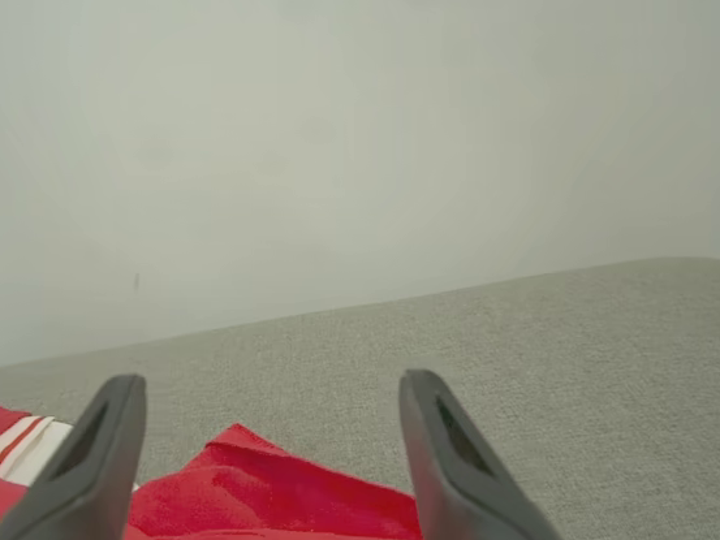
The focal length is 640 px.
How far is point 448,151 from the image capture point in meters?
0.60

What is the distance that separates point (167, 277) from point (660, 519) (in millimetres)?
485

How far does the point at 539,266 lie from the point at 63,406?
458 millimetres

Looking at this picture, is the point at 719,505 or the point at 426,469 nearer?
the point at 426,469

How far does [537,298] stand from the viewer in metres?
0.45

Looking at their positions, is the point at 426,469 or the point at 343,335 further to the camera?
the point at 343,335

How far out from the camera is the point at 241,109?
57.4cm

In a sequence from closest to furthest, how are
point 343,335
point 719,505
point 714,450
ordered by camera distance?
point 719,505 < point 714,450 < point 343,335

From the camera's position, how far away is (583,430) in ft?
0.97

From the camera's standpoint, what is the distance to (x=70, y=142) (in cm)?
56.5

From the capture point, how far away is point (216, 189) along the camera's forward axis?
0.59 meters

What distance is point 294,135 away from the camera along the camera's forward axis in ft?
1.92

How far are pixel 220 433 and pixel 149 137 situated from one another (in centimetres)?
36.4

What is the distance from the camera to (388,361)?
37.6 cm

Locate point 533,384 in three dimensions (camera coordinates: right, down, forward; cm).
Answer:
(9.1, 6.1, 33.6)

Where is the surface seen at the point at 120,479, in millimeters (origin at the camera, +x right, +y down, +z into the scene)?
(-35, 31, 87)

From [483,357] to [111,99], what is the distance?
0.40 m

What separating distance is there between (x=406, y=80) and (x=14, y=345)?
0.46m

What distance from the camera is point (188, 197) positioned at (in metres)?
0.59

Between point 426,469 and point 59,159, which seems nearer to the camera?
point 426,469

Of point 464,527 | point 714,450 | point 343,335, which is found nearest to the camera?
point 464,527

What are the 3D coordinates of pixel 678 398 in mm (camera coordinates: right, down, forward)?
(155, 63, 315)

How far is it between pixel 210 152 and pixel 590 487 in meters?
0.44
